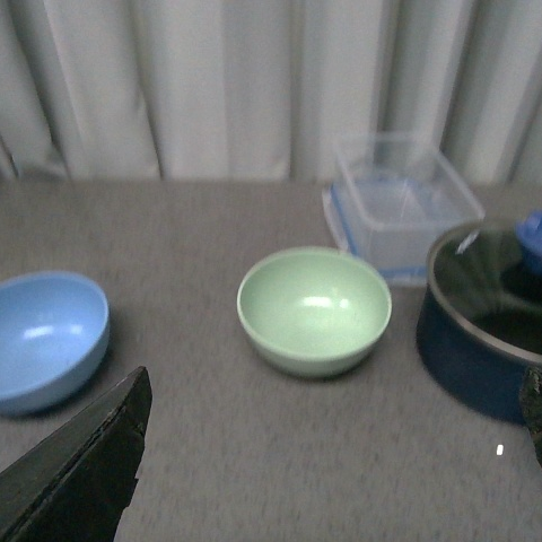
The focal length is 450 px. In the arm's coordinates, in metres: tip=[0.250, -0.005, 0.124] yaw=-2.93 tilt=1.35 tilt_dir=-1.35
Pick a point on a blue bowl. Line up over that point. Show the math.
Blue bowl: pixel (18, 349)
Spot straight below the gripper: below the image
Gap right in the image ≈ -0.253 m
Gap up in the image ≈ 0.187 m
Image right, in the arm's axes = (cos(yaw), sin(yaw)) = (cos(-2.93), sin(-2.93)) = (-0.978, -0.210)
Image up, in the arm's axes = (-sin(yaw), cos(yaw)) = (0.210, -0.978)
Move = gap right × image right + gap up × image up = -0.253 × (-0.978, -0.210) + 0.187 × (0.210, -0.978) = (0.287, -0.130) m
Target = tip + move = (0.250, -0.005) + (0.287, -0.130) = (0.537, -0.135) m
Distance to move = √(0.287² + (-0.130)²) = 0.315 m
Lined up to begin with (within 0.02 m)? 0.315 ≥ 0.02, so no
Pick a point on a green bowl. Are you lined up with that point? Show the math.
Green bowl: pixel (314, 305)
Spot straight below the gripper: below the image
Gap right in the image ≈ 0.011 m
Gap up in the image ≈ 0.247 m
Image right, in the arm's axes = (cos(yaw), sin(yaw)) = (cos(-2.93), sin(-2.93)) = (-0.978, -0.210)
Image up, in the arm's axes = (-sin(yaw), cos(yaw)) = (0.210, -0.978)
Move = gap right × image right + gap up × image up = 0.011 × (-0.978, -0.210) + 0.247 × (0.210, -0.978) = (0.041, -0.244) m
Target = tip + move = (0.250, -0.005) + (0.041, -0.244) = (0.291, -0.249) m
Distance to move = √(0.041² + (-0.244)²) = 0.247 m
Lined up (within 0.02 m)? 0.247 ≥ 0.02, so no
